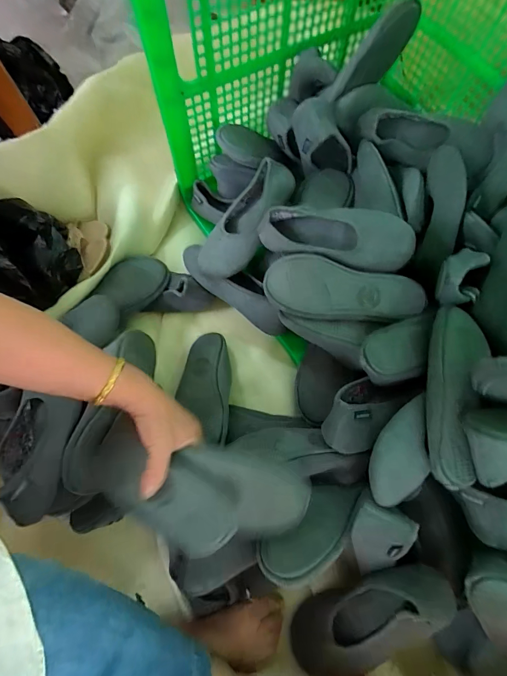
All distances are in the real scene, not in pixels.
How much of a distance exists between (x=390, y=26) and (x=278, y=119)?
0.671 ft

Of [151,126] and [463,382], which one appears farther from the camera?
[151,126]

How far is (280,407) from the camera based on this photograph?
610mm

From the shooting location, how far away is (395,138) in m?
0.61

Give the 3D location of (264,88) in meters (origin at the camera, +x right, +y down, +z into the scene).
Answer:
(0.020, -0.456, 0.609)

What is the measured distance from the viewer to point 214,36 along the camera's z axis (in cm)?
50.1

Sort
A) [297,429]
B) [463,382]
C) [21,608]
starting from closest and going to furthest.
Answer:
[21,608]
[463,382]
[297,429]

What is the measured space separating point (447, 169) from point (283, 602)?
2.514 feet

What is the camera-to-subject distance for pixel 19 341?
31.3cm

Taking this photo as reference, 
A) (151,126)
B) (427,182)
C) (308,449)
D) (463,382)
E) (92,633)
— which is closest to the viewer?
(92,633)

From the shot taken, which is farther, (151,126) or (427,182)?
(151,126)

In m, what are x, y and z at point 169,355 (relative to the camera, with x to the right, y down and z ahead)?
(-0.168, 0.034, 0.666)

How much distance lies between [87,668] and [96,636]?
20 millimetres

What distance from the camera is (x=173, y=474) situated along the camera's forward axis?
38.2cm

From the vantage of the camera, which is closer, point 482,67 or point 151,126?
point 482,67

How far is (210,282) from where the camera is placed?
2.007ft

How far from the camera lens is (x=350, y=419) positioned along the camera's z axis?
1.492 ft

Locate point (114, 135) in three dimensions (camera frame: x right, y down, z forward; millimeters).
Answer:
(-294, -429, 706)

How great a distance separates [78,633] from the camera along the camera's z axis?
0.29 metres

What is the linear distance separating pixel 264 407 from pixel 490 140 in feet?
2.03

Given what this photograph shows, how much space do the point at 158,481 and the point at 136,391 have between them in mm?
103

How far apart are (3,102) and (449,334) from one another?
723 millimetres

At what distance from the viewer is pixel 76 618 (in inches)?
11.50
